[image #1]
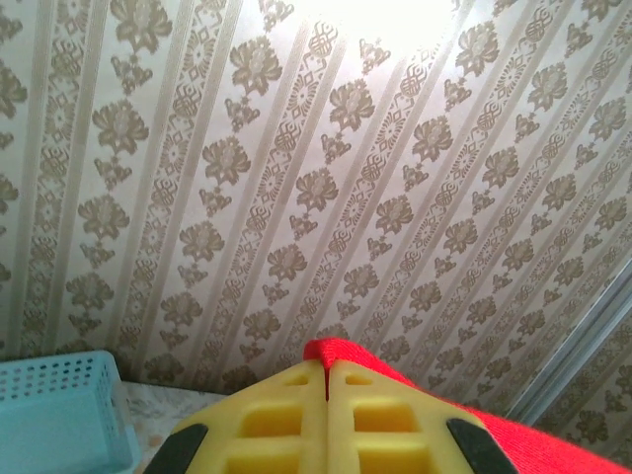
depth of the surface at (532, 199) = 67.9 cm
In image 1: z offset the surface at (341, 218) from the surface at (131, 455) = 14.2 cm
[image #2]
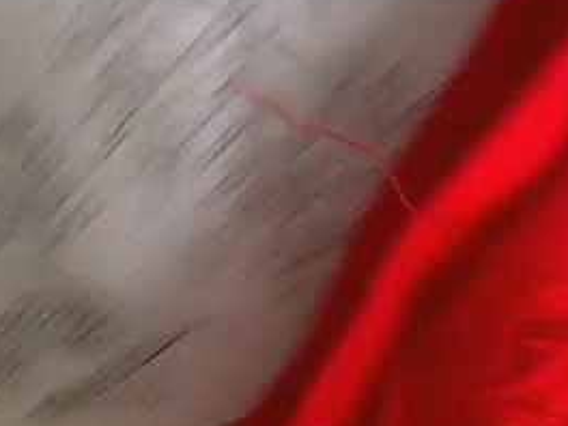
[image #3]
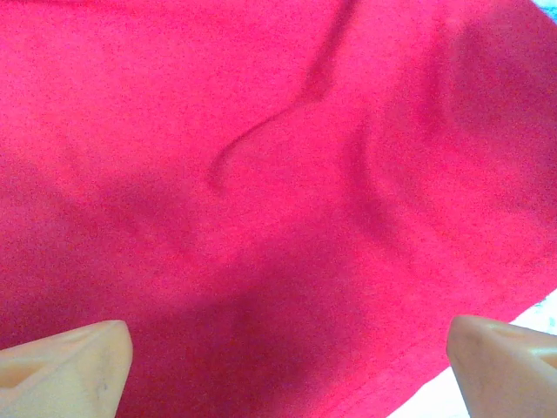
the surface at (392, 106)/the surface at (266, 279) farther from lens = The surface at (392, 106)
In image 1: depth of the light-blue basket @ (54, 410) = 57.4 cm
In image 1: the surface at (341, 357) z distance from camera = 9.2 cm
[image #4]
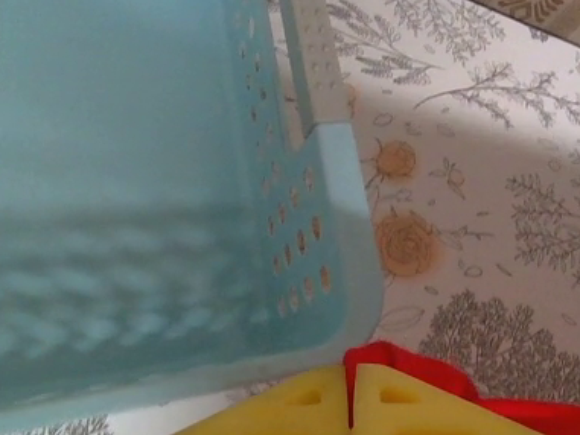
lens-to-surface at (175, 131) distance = 24.2 cm
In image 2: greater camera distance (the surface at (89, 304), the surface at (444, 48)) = The surface at (444, 48)
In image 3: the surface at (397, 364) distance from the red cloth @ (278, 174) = 10.9 cm
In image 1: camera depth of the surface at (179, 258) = 60.3 cm
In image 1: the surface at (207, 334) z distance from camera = 67.9 cm
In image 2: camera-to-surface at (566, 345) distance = 13.5 cm
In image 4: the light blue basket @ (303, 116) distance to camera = 17.4 cm
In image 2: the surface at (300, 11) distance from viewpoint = 12.1 cm
